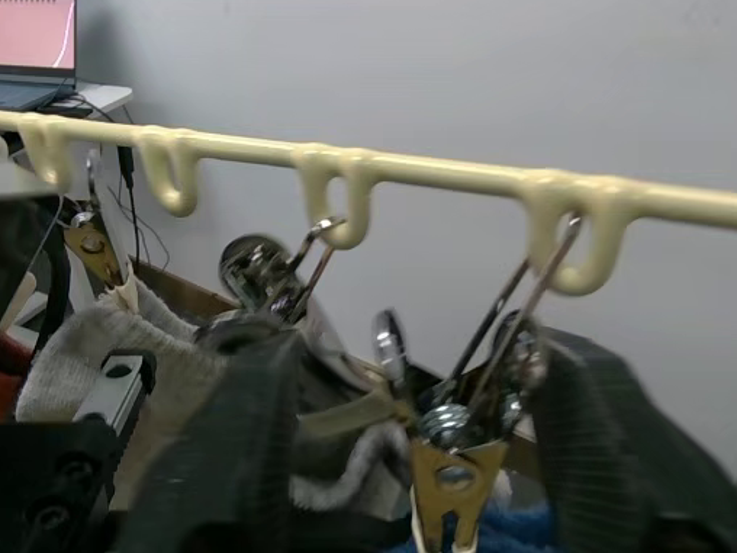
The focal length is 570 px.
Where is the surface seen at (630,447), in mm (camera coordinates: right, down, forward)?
(31, 21, 68)

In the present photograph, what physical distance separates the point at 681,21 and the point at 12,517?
0.760 m

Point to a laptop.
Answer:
(3, 25)

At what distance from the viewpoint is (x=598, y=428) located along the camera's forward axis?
2.88 inches

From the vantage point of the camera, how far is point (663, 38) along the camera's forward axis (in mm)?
657

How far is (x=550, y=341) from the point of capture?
0.300 feet

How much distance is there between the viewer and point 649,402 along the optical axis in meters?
0.075

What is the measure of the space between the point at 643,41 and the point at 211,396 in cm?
74.3

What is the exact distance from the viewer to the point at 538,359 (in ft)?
0.298

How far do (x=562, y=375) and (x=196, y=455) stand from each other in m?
0.054

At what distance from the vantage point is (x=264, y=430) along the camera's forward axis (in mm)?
72

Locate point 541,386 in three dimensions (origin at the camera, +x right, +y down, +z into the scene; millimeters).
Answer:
(28, 18, 92)

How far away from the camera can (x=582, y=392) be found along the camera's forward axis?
3.14 inches

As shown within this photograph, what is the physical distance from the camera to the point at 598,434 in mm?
73
